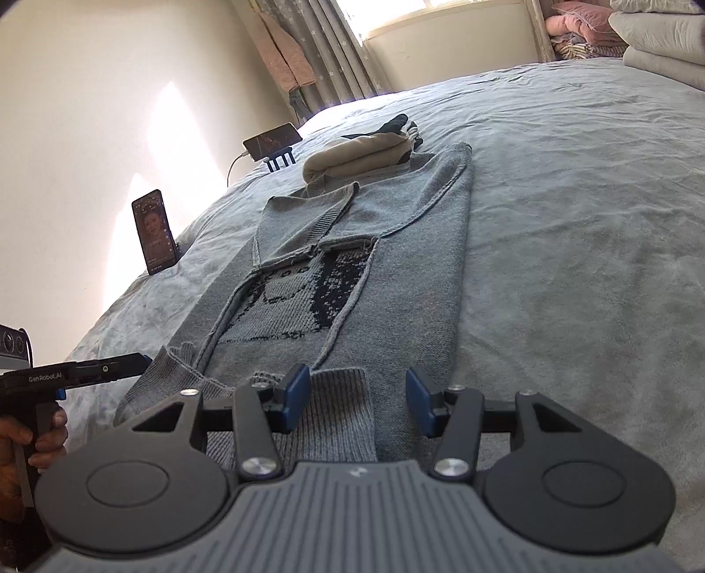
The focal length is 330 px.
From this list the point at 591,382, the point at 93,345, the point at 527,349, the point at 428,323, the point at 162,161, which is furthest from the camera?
the point at 162,161

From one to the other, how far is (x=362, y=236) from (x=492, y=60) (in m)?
2.483

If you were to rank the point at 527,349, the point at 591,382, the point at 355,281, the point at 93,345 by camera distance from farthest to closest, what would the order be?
the point at 93,345, the point at 355,281, the point at 527,349, the point at 591,382

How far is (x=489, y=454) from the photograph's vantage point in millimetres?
119

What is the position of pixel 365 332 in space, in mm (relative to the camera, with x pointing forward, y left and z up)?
(213, -7, -26)

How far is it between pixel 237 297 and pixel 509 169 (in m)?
0.338

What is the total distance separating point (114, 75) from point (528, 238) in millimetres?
1823

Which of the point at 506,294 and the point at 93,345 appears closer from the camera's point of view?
the point at 506,294

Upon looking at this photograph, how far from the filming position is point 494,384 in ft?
0.502

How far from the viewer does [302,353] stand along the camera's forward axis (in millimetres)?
226

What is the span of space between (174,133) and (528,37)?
8.122 feet

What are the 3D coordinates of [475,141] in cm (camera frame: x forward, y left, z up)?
(44.5, -18.5, 23.4)

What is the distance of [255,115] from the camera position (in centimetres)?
203.0

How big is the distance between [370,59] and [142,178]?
1.811 m

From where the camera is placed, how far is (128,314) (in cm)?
44.6

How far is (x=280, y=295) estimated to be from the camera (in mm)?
300

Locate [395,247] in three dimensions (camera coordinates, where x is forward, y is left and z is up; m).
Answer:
(0.282, -0.034, 0.039)

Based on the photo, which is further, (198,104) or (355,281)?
(198,104)

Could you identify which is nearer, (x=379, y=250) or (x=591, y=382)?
(x=591, y=382)

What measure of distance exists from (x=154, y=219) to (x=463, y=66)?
7.873 feet

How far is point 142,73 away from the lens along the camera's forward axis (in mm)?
1147

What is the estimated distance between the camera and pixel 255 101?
6.696ft

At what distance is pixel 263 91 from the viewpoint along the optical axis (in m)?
2.130
